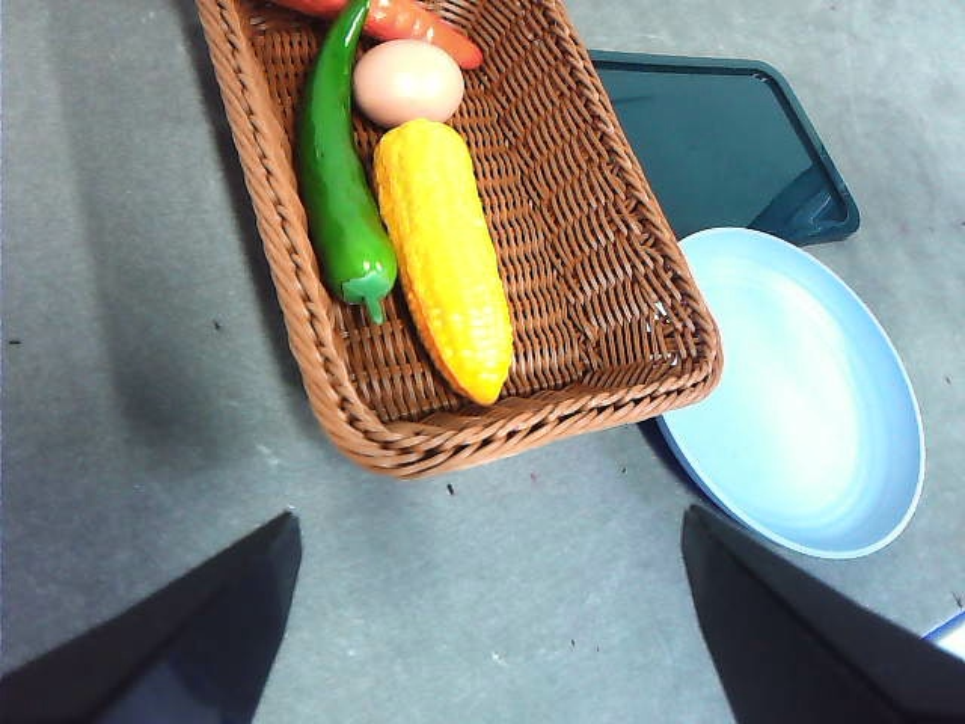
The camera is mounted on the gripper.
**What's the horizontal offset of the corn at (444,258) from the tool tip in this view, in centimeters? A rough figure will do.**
left 2 cm

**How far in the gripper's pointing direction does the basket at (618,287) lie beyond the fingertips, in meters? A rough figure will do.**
0.24 m

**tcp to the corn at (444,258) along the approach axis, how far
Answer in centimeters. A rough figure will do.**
19 cm

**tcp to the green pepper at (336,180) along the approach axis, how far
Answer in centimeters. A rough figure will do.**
21 cm

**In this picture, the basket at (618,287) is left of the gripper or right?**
right

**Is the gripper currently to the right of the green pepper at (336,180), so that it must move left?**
yes

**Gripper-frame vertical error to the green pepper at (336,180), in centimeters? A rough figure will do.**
up 4 cm

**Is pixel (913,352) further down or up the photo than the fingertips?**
up

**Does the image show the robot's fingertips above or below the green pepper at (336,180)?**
below

